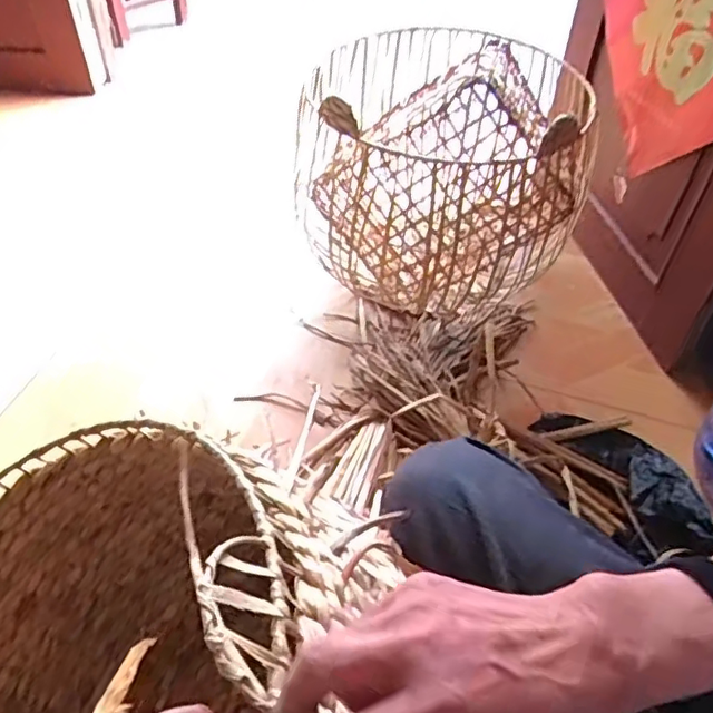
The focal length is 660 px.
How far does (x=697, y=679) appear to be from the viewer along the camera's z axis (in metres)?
0.312

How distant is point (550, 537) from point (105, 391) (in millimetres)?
833

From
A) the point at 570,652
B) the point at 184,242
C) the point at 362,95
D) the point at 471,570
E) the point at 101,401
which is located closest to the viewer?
the point at 570,652

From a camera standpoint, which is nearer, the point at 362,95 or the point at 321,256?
the point at 321,256

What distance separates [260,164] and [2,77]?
1138mm

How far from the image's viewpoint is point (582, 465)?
105.2 cm

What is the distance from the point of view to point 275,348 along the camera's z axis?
3.975 feet

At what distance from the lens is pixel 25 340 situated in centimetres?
113.2

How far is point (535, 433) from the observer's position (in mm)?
1082

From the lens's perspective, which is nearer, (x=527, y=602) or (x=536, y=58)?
(x=527, y=602)

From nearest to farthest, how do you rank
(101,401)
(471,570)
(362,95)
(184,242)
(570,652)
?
(570,652), (471,570), (101,401), (184,242), (362,95)

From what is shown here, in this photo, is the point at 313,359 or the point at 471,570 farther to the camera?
the point at 313,359

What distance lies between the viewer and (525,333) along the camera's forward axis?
1.251 metres

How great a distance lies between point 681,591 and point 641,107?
104.0 cm

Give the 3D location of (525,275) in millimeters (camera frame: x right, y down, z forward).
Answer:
(337, -161, 1320)

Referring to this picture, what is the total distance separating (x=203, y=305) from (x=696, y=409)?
904 millimetres

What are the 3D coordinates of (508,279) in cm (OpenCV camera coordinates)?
(30.7, -15.6, 133.4)

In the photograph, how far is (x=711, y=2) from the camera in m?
0.951

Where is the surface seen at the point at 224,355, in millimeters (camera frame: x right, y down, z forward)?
(-234, -1, 1171)

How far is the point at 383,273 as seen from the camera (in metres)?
1.210

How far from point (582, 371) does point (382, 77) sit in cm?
71.5

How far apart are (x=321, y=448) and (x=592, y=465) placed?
432mm

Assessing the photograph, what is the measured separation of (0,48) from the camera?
178.2 cm
